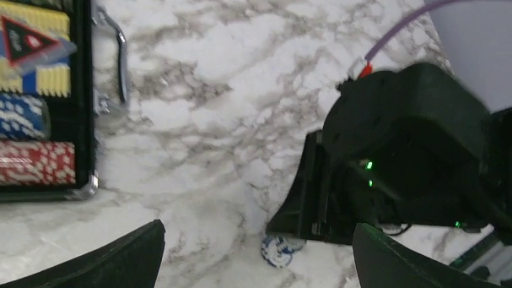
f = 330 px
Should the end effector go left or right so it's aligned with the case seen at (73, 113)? left
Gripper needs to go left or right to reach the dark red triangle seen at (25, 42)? left
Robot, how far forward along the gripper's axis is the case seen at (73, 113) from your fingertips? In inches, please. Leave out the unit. 7.2
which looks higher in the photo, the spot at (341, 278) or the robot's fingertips the robot's fingertips
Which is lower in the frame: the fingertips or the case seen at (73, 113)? the fingertips
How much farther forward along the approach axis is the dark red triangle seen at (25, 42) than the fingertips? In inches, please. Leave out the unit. 8.8
